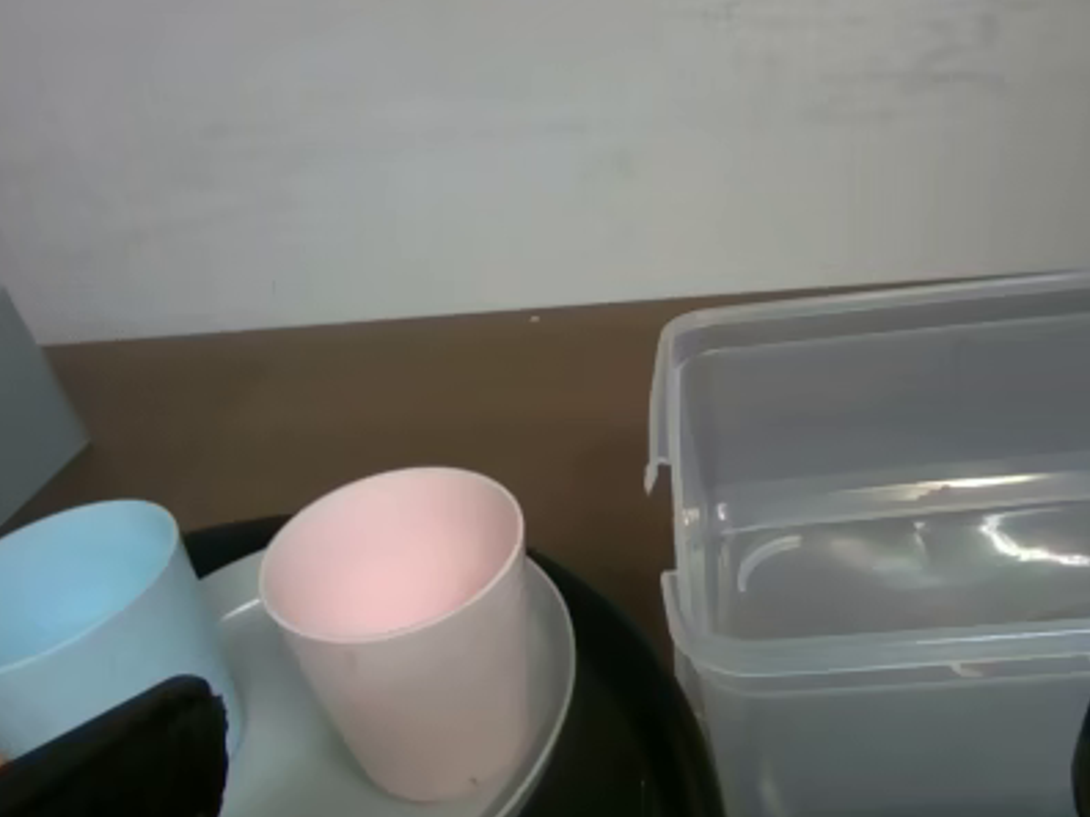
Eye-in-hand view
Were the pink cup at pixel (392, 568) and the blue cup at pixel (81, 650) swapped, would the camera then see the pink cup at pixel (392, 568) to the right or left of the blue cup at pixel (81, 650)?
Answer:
left
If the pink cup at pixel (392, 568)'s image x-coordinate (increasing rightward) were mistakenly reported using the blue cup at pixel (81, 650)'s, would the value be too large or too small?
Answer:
too small
